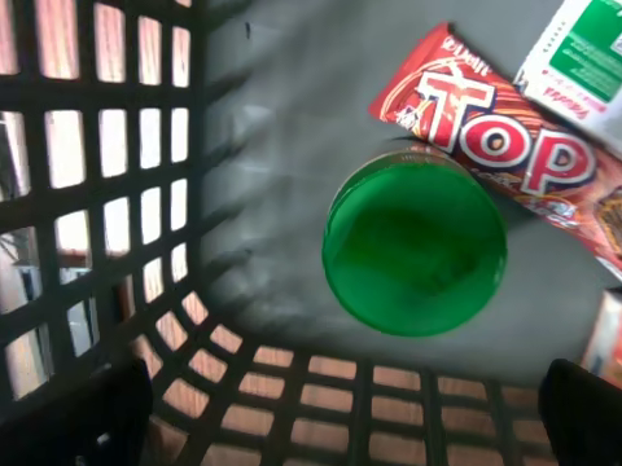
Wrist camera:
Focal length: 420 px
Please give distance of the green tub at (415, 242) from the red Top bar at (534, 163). approx. 9.2 cm
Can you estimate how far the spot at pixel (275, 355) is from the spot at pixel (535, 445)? approx. 14.0 cm
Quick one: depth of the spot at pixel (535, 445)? approx. 19.5 cm
